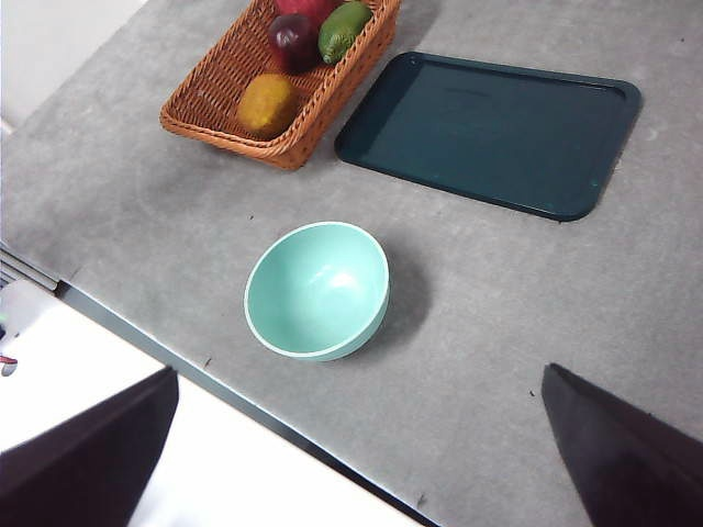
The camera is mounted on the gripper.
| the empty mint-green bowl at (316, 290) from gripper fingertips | 320mm |
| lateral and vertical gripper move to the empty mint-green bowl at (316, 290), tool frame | left 39mm, then down 111mm |
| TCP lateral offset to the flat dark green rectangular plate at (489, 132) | right 125mm |
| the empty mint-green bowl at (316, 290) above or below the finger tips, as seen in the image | above |
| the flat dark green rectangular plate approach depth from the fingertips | 392mm |
